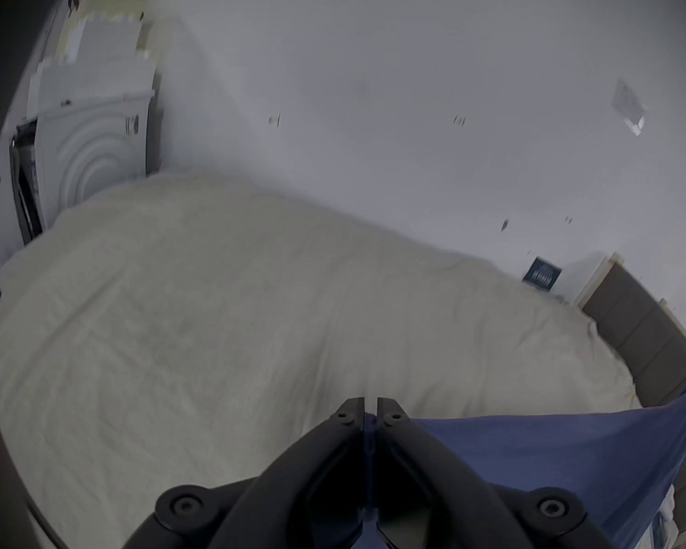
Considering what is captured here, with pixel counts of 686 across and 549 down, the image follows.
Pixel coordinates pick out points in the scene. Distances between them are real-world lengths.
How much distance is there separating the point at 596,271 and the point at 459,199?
82.0 centimetres

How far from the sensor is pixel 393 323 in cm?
51.7

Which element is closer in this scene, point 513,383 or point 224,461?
point 224,461

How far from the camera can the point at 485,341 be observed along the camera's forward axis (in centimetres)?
53.5

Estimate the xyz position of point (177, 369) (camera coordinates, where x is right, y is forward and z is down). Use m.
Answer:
(-0.246, 0.316, 0.133)

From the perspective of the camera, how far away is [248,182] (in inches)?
38.36

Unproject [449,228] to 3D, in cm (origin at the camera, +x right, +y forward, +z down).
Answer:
(41.1, 94.7, -18.5)

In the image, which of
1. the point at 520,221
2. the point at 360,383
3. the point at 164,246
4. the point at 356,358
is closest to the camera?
the point at 360,383

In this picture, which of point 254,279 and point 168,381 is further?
point 254,279

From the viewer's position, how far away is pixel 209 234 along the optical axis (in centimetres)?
60.3

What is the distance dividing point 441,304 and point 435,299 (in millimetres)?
20

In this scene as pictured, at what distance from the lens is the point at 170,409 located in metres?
0.27

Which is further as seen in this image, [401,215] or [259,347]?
[401,215]

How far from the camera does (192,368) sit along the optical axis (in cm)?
32.5

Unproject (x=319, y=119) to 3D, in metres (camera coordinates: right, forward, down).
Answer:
(-0.098, 0.841, -0.564)

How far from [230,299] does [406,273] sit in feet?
1.49

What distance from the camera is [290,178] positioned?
38.25 inches

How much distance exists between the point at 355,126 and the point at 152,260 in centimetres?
75.8

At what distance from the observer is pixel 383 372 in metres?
0.41

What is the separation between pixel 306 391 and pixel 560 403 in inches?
22.61

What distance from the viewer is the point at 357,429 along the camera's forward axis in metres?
0.08

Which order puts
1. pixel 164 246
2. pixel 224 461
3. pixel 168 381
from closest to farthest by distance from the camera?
pixel 224 461 < pixel 168 381 < pixel 164 246

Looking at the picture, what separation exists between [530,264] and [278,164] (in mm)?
1140
